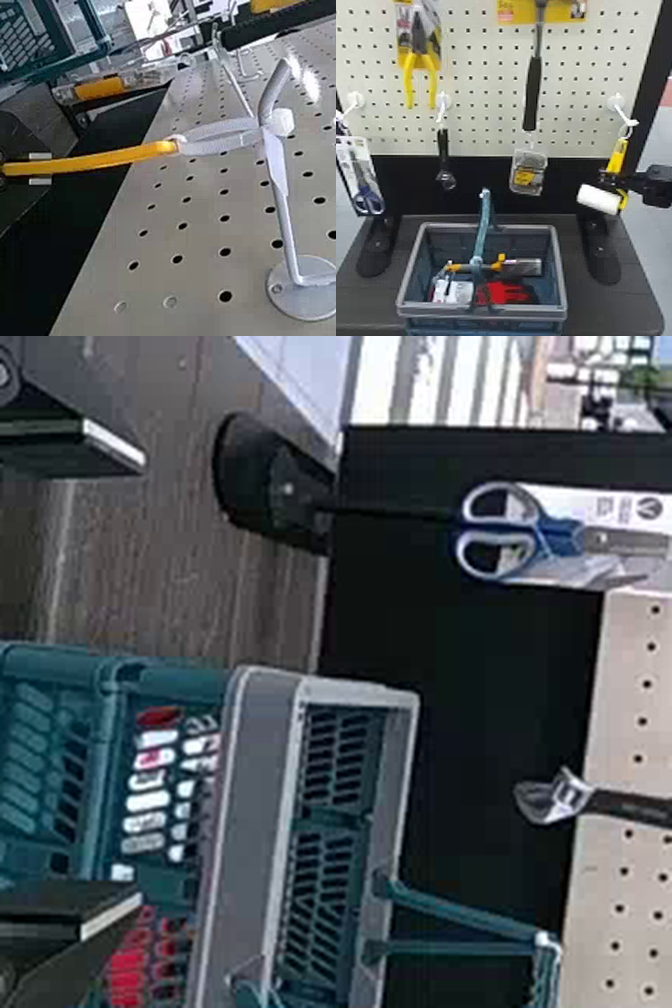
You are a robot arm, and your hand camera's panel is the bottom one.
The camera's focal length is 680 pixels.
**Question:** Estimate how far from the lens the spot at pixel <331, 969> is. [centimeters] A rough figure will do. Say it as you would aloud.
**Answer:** forty-five centimetres

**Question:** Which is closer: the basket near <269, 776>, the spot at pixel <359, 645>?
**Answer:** the basket near <269, 776>

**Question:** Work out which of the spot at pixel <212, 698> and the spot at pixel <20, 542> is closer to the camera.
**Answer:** the spot at pixel <212, 698>

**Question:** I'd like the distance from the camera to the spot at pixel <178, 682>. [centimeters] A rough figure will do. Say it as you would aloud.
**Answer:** thirty centimetres

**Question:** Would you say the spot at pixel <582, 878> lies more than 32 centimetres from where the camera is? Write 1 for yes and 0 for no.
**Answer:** 1

